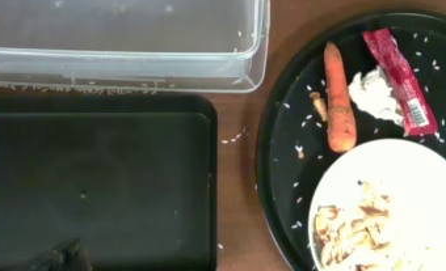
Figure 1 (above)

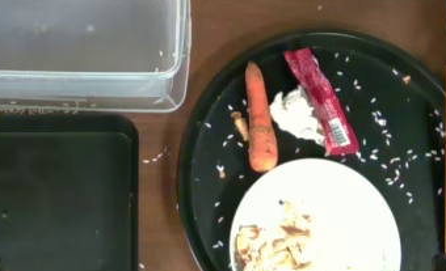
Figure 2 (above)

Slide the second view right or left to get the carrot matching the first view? right
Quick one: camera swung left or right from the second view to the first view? left
